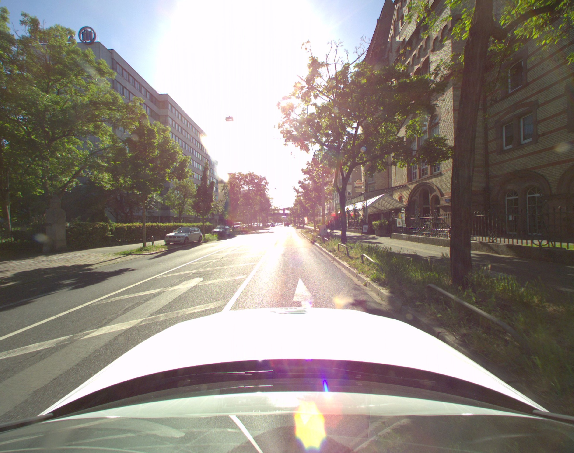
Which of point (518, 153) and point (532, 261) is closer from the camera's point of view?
point (532, 261)

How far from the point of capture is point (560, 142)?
1066 centimetres

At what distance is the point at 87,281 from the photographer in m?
6.63

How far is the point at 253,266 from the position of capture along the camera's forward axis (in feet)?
26.4

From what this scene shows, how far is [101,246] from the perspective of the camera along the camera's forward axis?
1582 centimetres

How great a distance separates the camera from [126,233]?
18367 mm

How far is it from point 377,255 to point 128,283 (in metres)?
7.58

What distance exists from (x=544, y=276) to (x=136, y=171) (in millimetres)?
17124

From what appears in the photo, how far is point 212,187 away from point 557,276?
25243 mm

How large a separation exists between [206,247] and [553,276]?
51.8 ft

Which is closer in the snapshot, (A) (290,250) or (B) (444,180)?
(A) (290,250)

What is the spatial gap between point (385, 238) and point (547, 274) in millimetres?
10723

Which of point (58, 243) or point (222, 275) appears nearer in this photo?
point (222, 275)

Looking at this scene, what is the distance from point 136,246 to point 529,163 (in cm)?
2478

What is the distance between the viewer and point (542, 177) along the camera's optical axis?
1143 cm

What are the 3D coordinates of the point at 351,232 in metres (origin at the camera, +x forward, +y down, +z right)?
(24.17, 0.67, 6.80)

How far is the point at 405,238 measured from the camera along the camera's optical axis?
43.7 ft

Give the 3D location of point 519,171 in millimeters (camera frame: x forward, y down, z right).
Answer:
(12504, -2970, 12804)

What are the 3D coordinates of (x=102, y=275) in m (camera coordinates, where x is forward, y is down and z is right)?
(7.59, 1.61, -6.19)

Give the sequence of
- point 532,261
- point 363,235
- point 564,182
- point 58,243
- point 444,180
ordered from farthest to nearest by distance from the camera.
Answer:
1. point 363,235
2. point 444,180
3. point 58,243
4. point 564,182
5. point 532,261

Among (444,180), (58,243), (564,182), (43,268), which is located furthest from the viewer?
(444,180)

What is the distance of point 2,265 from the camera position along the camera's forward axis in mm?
8940

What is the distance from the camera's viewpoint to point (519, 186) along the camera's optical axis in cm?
1279
